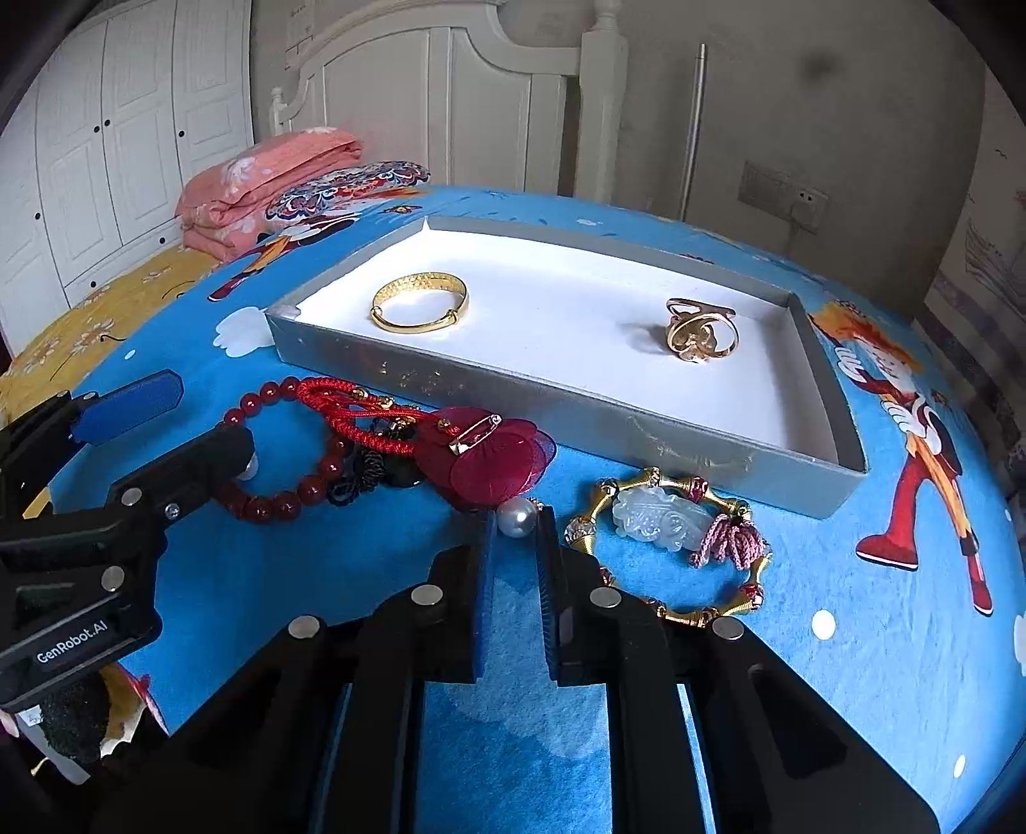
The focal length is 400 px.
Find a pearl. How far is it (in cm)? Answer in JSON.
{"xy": [518, 514], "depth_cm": 11.7}
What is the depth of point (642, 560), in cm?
12.6
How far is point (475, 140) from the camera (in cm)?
78.9
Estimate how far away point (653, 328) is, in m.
0.222
